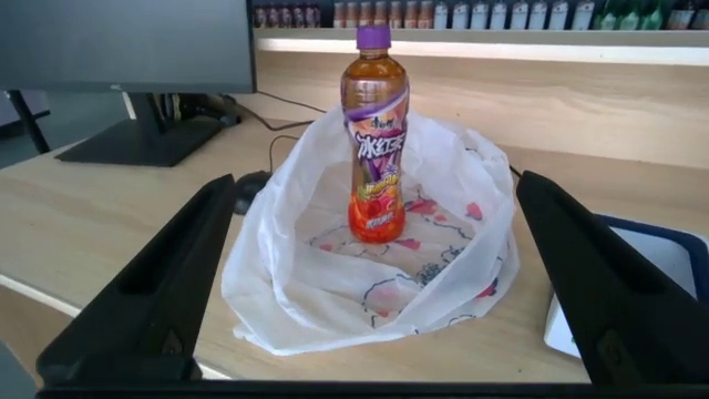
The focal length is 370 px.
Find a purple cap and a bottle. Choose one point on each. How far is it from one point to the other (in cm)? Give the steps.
Purple cap: pixel (372, 33), depth: about 31.6 cm
Bottle: pixel (374, 81), depth: about 32.3 cm
Difference across the image: about 3.9 cm
Depth difference = 32.3 - 31.6 = 0.7 cm
Total distance = sqrt(difference across the image^2 + depth difference^2) = sqrt(3.9^2 + 0.7^2) = 4.0 cm
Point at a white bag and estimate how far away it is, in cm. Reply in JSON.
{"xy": [324, 292], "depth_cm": 34.1}
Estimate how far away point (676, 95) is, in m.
0.497
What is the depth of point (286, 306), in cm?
31.2
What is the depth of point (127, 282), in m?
0.076
